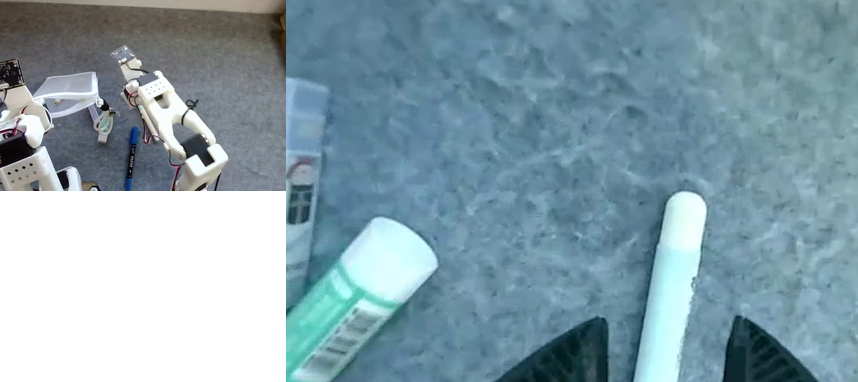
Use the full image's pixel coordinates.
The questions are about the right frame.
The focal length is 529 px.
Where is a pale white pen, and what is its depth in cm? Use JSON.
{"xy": [664, 306], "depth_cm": 15.0}
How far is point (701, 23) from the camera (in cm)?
15.0
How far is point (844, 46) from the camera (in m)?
0.152
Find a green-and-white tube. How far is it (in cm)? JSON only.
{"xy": [340, 306], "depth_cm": 13.7}
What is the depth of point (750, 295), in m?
0.157
